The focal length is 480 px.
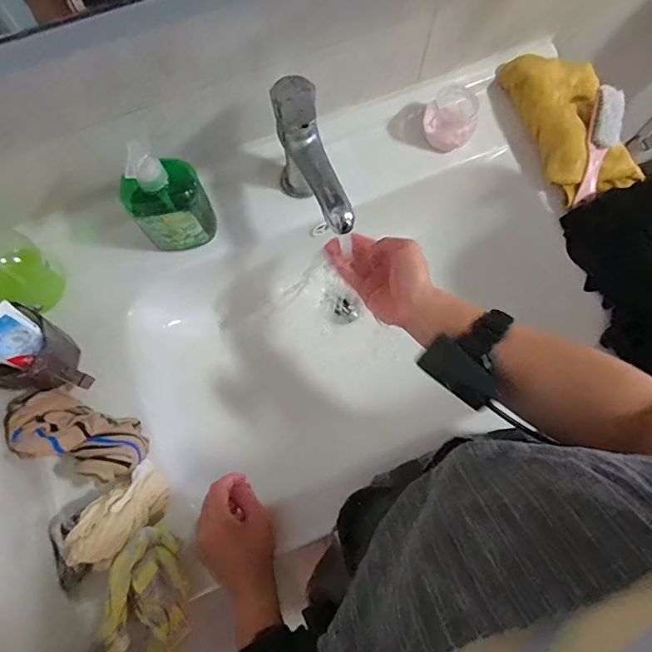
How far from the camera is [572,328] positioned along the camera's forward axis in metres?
0.592

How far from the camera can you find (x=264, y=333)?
682mm

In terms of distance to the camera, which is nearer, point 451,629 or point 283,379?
point 451,629

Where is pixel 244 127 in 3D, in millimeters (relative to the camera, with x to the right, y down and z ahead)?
(-101, -247, 591)

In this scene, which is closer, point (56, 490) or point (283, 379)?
point (56, 490)

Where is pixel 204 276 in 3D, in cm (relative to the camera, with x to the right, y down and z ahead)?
(-16.8, -6.8, 65.4)

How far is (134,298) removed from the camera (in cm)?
61.2

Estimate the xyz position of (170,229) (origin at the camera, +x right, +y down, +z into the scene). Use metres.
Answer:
(-0.176, -0.109, 0.539)

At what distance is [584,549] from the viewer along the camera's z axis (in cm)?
21.5

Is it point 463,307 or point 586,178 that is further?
point 586,178

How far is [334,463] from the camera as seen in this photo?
25.97 inches

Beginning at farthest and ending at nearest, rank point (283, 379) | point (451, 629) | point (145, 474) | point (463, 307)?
point (283, 379), point (145, 474), point (463, 307), point (451, 629)

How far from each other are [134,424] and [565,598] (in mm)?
452

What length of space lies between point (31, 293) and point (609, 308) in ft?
2.244

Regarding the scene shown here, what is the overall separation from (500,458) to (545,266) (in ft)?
1.246

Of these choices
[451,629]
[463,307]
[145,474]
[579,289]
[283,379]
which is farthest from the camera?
[283,379]

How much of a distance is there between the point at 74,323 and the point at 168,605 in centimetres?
33.1

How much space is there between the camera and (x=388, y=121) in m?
0.640

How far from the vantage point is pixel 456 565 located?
234 millimetres

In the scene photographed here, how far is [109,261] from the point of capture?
604 millimetres

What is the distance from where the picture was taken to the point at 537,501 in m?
0.243

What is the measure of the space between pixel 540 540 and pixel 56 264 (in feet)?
1.895

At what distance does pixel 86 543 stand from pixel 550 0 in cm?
82.0
